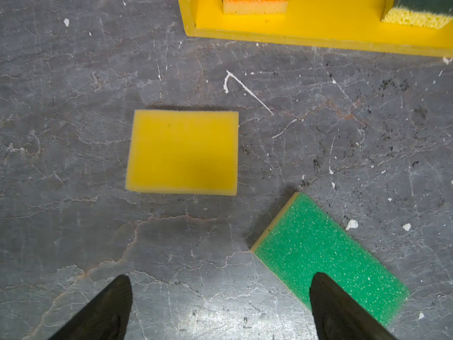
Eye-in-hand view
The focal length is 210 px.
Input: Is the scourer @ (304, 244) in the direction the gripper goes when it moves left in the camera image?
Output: No.
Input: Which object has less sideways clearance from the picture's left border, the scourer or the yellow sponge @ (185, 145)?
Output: The yellow sponge.
